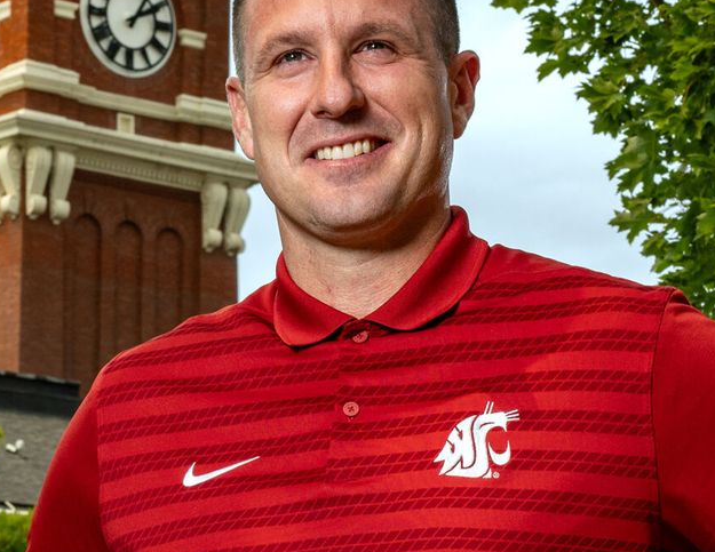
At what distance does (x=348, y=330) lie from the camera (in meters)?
3.28

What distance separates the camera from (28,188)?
5510 cm

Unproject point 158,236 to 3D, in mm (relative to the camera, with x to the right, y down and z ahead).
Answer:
(-4940, -995, 57678)

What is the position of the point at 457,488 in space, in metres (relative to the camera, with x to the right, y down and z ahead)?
(0.13, 0.28, 3.05)

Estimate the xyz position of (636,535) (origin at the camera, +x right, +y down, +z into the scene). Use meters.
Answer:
(0.36, 0.34, 3.02)

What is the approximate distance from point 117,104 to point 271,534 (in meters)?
53.7

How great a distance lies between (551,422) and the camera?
307cm

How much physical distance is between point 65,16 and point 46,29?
702 mm

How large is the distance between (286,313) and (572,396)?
486 mm

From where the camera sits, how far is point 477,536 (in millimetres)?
3024

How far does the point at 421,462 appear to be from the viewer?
10.2 ft

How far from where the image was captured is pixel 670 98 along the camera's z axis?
1198 cm

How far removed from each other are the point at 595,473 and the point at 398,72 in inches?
26.9

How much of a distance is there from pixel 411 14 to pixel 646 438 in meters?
0.74

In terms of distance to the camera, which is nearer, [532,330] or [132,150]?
[532,330]

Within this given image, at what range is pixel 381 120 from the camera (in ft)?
10.9

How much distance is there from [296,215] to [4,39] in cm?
5344

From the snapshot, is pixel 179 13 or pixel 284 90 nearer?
pixel 284 90

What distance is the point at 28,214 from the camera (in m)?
54.9

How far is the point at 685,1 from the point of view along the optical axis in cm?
1193

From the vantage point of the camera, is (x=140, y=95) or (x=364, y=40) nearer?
(x=364, y=40)
